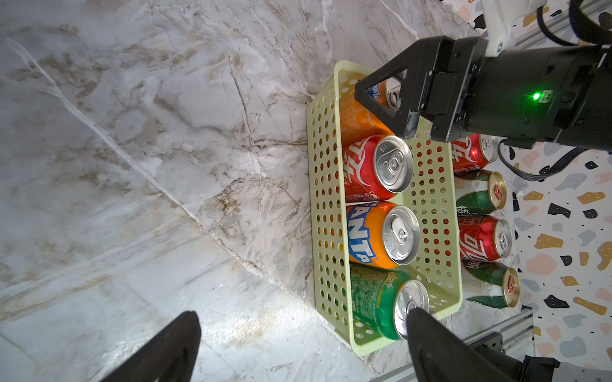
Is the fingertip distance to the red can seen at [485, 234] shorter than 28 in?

Yes.

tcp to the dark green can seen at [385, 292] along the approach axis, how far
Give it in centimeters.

The forward distance from the fingertips along the gripper's axis to the dark green can seen at [385, 292] is 8 cm.

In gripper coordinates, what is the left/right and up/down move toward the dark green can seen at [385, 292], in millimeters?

The in-plane displacement from the gripper axis to the dark green can seen at [385, 292] amounts to 80 mm to the right and 81 mm down.

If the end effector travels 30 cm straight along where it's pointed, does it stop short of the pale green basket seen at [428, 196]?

No.

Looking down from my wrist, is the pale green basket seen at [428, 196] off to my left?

No.

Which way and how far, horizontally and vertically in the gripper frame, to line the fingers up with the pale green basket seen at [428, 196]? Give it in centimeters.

Aligning the claw with the pale green basket seen at [428, 196] in the gripper's own frame takes 20 cm to the right and 7 cm down.

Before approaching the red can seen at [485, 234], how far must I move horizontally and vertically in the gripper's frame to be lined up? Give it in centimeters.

In the tool frame, pointing the fingers straight at the red can seen at [485, 234] calls for a shift of 27 cm to the right and 10 cm down.

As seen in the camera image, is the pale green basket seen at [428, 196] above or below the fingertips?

The pale green basket seen at [428, 196] appears above the fingertips in the camera image.

